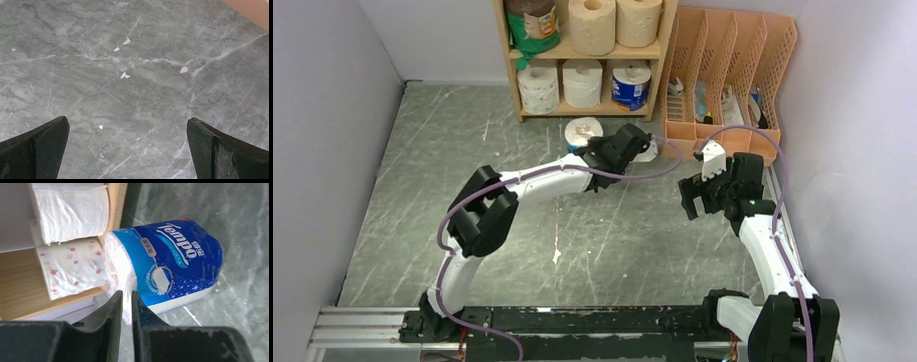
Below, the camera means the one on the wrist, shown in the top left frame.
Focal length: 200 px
Operator: Would you say the peach-orange slotted file organizer at [254, 1] is less than 400 millimetres from the gripper's fingertips?
Robot: yep
